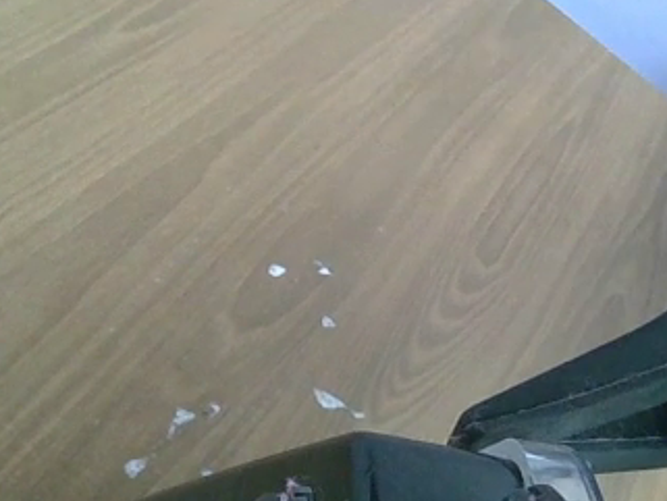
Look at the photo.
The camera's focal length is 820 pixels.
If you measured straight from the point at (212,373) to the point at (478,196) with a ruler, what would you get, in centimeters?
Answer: 18.6
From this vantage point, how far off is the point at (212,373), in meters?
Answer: 0.318
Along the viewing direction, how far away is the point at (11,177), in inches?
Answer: 13.0
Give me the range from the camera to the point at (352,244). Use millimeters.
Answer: 382
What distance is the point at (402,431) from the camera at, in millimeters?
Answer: 336
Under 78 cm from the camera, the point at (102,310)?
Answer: Yep.
